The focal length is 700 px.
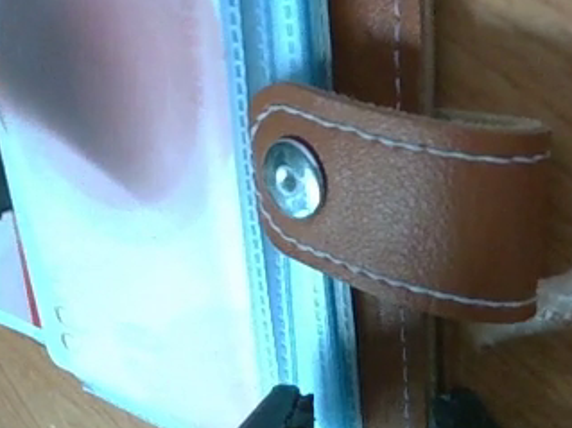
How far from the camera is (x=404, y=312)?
87 millimetres

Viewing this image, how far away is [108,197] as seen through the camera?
11.1cm

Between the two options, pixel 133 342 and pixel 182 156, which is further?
pixel 133 342

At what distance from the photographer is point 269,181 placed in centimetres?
8.4

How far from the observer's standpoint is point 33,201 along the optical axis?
5.00 inches

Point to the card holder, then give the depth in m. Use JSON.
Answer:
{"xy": [479, 215], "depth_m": 0.069}

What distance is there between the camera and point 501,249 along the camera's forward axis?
70 mm

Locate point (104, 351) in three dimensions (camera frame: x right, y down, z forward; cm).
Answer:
(-3.1, 2.4, 12.9)

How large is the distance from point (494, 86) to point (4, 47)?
0.268 feet

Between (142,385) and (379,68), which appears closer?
(379,68)

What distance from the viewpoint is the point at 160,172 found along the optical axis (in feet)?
0.33

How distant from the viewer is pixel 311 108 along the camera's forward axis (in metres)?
0.08

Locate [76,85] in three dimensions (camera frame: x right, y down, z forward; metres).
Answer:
(-0.031, -0.019, 0.107)

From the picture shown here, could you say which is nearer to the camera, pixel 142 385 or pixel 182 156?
pixel 182 156

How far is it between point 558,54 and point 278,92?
31 millimetres

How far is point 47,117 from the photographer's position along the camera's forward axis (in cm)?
11.6

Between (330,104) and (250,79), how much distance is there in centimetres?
1.4

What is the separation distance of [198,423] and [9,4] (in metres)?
0.07
